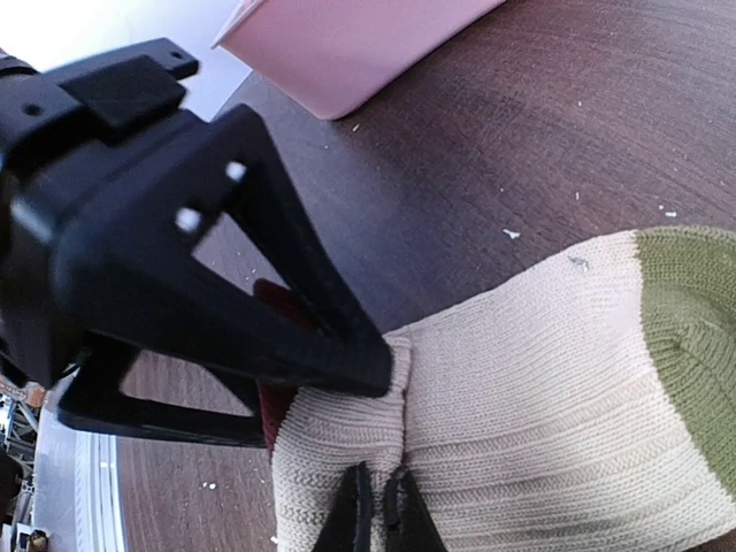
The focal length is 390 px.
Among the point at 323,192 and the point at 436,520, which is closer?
the point at 436,520

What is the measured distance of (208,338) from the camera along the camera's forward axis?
0.209 ft

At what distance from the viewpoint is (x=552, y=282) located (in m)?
0.092

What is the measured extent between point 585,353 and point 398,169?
104 mm

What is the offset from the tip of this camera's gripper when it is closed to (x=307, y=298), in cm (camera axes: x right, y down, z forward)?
(-1.8, -4.8, 0.4)

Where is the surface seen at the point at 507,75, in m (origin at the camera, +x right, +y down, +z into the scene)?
(0.054, -0.079, 0.136)

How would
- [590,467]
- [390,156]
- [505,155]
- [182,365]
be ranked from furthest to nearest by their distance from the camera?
[182,365]
[390,156]
[505,155]
[590,467]

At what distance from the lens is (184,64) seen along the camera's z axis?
0.076 m

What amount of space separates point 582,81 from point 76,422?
189 millimetres

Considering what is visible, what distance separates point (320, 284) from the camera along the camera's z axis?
93 millimetres

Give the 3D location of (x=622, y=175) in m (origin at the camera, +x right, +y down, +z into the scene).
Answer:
(0.069, -0.027, 0.091)

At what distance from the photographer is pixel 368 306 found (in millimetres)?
132

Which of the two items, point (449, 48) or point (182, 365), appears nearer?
point (449, 48)

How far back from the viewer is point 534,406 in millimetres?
80

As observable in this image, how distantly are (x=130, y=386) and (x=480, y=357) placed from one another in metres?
0.275

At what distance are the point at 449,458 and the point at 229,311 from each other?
6.2 cm

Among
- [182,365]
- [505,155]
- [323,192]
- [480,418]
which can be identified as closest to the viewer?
[480,418]

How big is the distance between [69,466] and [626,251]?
510 millimetres

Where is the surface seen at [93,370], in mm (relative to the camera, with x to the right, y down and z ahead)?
(-78, 27, 87)

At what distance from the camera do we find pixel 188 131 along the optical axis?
71mm

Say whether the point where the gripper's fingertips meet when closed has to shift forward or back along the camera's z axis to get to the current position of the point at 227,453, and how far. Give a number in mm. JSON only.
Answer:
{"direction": "forward", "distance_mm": 55}

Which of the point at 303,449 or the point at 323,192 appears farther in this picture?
the point at 323,192

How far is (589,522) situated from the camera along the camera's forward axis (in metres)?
0.062

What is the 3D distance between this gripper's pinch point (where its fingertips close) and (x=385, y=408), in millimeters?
20

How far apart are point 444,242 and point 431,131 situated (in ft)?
0.180

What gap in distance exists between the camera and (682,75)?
0.086 meters

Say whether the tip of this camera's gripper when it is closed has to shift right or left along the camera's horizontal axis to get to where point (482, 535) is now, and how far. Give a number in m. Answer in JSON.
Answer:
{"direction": "right", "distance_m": 0.023}
